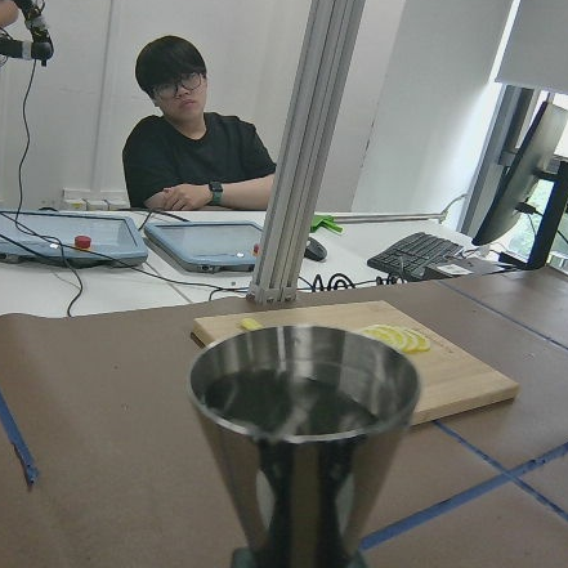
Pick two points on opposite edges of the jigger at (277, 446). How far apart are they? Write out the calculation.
Physical size ≈ 5.1 cm
Opposite edges: (211, 446), (394, 446)
Apparent size = 394 - 211 = 183 px
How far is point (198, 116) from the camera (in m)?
1.786
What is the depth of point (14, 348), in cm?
60.2
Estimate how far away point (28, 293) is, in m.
0.948
